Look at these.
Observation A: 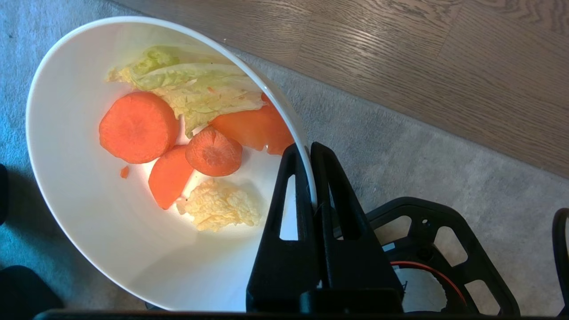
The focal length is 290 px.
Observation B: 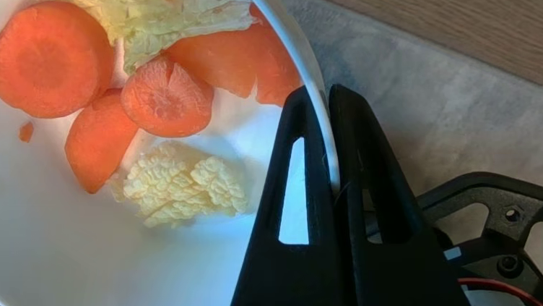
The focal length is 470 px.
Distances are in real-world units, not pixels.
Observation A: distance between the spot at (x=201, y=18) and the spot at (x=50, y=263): 94.7 cm.
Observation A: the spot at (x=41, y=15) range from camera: 75.5 cm.
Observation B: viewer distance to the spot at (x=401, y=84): 69.1 cm.
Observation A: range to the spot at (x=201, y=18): 69.1 cm.
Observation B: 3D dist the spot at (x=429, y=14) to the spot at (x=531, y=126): 27.4 cm.
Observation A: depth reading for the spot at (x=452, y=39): 62.0 cm.
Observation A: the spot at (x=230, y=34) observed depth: 68.9 cm.
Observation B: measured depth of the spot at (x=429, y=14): 63.1 cm.
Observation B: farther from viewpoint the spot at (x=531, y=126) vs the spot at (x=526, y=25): The spot at (x=531, y=126).
